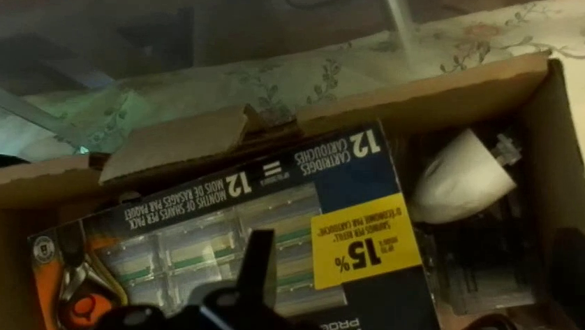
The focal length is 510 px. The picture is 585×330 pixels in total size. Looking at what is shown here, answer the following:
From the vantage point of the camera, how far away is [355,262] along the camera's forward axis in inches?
8.38

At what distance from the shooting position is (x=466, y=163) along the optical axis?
226 mm

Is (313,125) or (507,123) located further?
(507,123)

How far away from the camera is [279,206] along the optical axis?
0.226 meters

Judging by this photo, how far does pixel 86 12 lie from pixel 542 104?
0.205 meters

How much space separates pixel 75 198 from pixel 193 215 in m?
0.076

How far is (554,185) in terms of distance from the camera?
208mm

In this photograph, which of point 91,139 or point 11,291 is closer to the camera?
point 11,291

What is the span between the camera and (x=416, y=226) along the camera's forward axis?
259mm

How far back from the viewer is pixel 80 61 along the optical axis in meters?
0.302

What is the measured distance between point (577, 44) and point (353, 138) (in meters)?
0.152

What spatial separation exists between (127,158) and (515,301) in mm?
192

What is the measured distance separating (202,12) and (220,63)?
67mm

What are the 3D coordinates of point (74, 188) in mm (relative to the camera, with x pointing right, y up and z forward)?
(-105, -11, 252)

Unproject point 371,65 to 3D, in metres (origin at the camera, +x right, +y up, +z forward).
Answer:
(0.047, 0.058, 0.301)

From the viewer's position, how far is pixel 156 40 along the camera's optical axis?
0.925ft

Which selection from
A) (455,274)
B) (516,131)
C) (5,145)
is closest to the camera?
(516,131)

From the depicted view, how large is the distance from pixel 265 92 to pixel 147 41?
0.074 metres

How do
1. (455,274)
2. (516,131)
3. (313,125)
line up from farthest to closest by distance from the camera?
1. (455,274)
2. (516,131)
3. (313,125)

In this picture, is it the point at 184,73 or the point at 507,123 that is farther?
the point at 184,73

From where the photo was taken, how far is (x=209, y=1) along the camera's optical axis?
0.244 metres

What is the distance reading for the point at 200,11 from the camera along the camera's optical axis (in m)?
0.254

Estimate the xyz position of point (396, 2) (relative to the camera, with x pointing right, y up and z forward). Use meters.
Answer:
(0.053, 0.083, 0.263)
